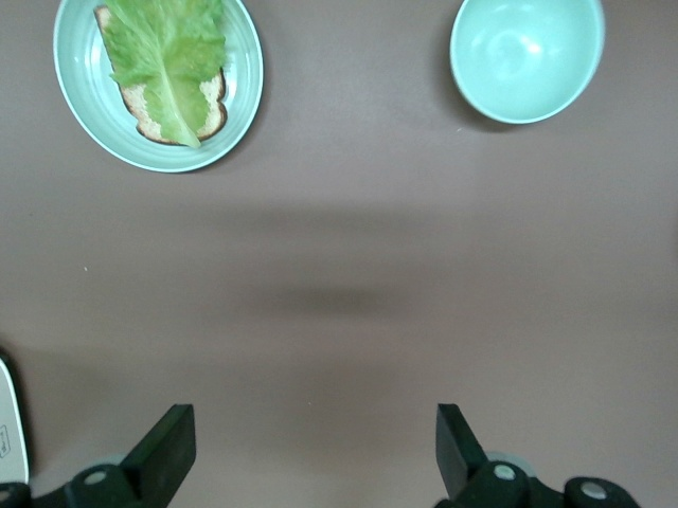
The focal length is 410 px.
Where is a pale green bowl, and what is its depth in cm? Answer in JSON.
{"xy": [525, 55], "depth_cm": 40.3}
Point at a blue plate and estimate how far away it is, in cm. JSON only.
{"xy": [90, 90], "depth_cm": 41.3}
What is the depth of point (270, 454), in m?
0.54
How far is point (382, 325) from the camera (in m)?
0.49
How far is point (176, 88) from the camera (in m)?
0.39
